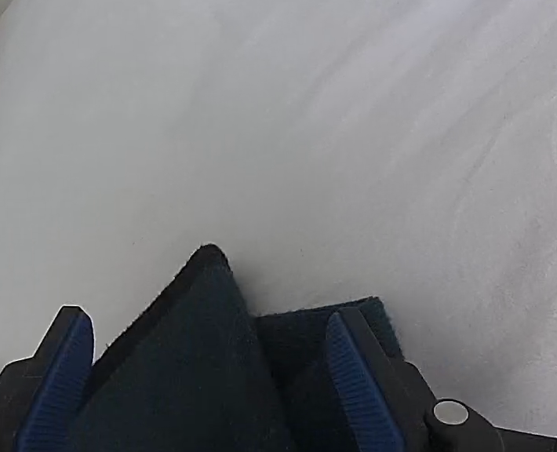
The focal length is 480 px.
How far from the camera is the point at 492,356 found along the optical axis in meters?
0.12

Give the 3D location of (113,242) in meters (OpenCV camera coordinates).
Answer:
(-0.085, 0.009, 0.243)

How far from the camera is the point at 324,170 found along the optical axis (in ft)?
0.58

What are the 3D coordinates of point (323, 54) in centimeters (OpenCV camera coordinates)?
(2.1, -7.3, 20.0)

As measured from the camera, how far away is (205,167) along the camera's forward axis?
22.1cm

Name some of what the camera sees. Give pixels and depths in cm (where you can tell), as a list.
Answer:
- white bed [454,40]: 16.1 cm
- dark cloth [172,442]

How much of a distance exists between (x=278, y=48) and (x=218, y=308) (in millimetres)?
127

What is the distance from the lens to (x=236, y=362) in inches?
6.20

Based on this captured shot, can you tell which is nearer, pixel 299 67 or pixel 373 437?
pixel 373 437

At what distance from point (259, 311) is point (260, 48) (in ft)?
0.44

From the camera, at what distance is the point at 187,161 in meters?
0.23

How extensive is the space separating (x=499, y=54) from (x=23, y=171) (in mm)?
370

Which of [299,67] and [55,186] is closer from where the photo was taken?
[299,67]

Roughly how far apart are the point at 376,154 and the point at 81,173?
0.692 feet

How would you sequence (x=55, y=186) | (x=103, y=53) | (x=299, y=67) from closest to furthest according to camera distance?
(x=299, y=67)
(x=55, y=186)
(x=103, y=53)

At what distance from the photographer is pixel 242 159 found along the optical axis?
0.677 ft

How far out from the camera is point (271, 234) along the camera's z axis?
18.0 cm

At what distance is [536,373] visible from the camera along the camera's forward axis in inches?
4.24
